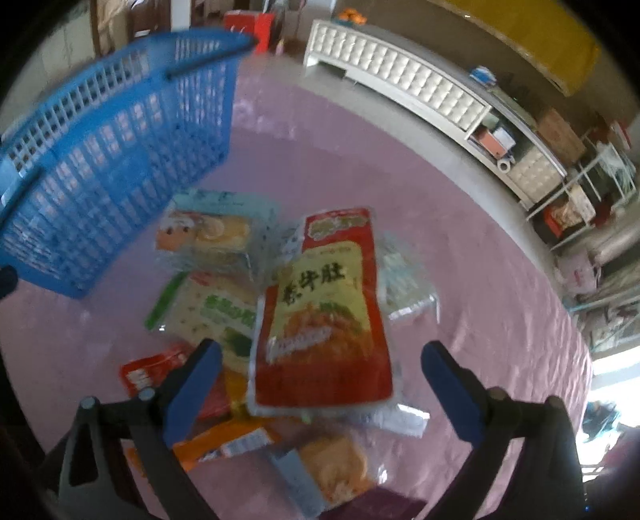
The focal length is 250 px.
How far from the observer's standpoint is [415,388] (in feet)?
0.612

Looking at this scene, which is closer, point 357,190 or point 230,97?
point 230,97

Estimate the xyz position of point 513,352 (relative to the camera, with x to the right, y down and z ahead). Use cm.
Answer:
(23.5, 9.9, 21.9)

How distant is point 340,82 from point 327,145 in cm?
128.9

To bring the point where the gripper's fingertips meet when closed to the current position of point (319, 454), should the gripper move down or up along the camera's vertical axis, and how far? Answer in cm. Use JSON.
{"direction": "down", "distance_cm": 8.5}

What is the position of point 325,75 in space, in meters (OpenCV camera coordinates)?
(0.023, -1.180, 1.130)

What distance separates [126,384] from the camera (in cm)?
12.4

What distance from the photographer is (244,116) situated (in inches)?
10.43

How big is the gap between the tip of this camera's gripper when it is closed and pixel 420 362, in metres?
0.119

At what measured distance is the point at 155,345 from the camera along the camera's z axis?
154 mm

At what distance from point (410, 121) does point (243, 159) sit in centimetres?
123.6

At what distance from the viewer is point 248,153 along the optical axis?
9.48 inches

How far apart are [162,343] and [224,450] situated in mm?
94

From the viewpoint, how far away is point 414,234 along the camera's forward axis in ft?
0.805

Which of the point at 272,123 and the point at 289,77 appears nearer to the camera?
the point at 272,123

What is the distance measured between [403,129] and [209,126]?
1147 mm

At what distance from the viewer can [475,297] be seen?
0.234 metres

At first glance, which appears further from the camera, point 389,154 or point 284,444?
point 389,154

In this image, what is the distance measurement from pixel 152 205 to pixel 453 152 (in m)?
1.377

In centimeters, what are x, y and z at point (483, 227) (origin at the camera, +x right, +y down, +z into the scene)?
(22.1, -5.9, 27.7)

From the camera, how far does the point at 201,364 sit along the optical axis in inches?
3.34

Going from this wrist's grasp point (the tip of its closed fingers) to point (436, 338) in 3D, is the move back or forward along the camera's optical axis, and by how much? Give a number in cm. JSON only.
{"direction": "forward", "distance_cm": 7.8}

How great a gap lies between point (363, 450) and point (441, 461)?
0.091 metres

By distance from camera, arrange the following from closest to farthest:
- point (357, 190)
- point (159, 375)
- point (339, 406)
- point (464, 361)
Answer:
point (339, 406) < point (159, 375) < point (464, 361) < point (357, 190)

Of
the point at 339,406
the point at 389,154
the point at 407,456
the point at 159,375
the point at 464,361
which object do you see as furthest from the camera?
the point at 389,154

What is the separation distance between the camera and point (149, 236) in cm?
18.3

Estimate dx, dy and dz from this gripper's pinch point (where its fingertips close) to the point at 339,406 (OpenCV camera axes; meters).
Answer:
(0.008, 0.028, -0.024)
